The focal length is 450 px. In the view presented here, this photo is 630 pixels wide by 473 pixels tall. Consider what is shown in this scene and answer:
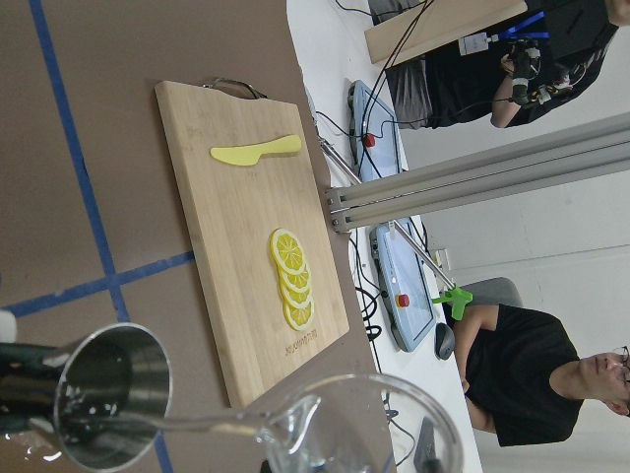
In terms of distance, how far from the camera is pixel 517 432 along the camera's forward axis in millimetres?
1633

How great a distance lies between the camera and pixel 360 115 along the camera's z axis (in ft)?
3.446

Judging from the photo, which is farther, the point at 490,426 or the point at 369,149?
the point at 490,426

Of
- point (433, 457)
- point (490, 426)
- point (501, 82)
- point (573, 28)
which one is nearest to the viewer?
point (433, 457)

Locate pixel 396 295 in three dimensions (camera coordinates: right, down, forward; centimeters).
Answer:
(18.0, 13.5, 102.4)

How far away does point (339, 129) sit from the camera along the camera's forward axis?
100.6 cm

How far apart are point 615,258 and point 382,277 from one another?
5.726 feet

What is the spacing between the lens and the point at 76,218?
35.8 cm

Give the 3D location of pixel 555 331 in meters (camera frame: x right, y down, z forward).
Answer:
(0.861, 0.347, 1.635)

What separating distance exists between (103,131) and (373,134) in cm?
73.3

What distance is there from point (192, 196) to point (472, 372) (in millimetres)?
1542

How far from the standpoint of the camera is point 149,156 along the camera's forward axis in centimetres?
43.0

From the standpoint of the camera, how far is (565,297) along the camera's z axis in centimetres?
233.0

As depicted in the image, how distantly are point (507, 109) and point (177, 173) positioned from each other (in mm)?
1311

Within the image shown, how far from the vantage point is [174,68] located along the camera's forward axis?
0.479 meters

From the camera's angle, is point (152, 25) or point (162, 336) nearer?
point (162, 336)

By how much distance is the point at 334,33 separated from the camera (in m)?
1.082

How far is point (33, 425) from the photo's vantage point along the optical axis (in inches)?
5.92

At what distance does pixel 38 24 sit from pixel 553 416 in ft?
5.875

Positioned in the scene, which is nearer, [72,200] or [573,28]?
[72,200]

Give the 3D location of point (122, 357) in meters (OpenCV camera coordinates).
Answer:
(-0.077, 0.048, 0.180)

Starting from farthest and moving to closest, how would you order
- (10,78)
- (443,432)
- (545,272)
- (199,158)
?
(545,272) → (199,158) → (10,78) → (443,432)

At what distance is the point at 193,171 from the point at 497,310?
1.540 metres
